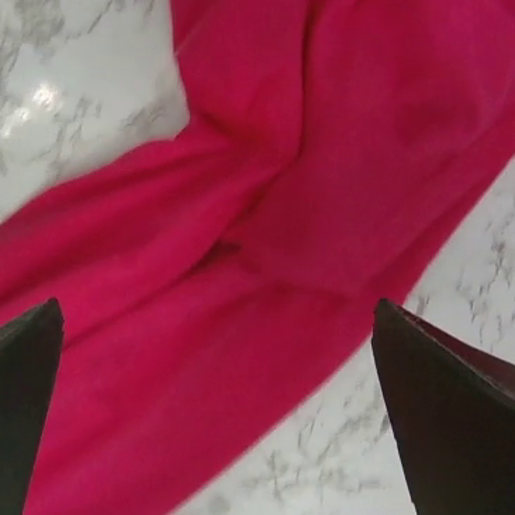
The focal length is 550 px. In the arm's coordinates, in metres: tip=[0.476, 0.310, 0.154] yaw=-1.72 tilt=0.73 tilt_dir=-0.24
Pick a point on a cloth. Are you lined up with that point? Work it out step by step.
Cloth: at (338, 180)
Going straight down, the gripper lands at: (199, 250)
Error right in the picture ~ 0.062 m
Error up in the picture ~ 0.033 m
Picture right, in the arm's axes = (cos(yaw), sin(yaw)) = (cos(-1.72), sin(-1.72)) = (-0.149, -0.989)
Picture up, in the arm's axes = (-sin(yaw), cos(yaw)) = (0.989, -0.149)
Move = error right * picture right + error up * picture up = 0.062 * (-0.149, -0.989) + 0.033 * (0.989, -0.149) = (0.023, -0.066) m
New position = tip + move = (0.476, 0.310) + (0.023, -0.066) = (0.499, 0.244) m
Length of the move = sqrt(0.023**2 + (-0.066)**2) = 0.070 m
Lined up (within 0.02 m)? 0.070 >= 0.02, so no
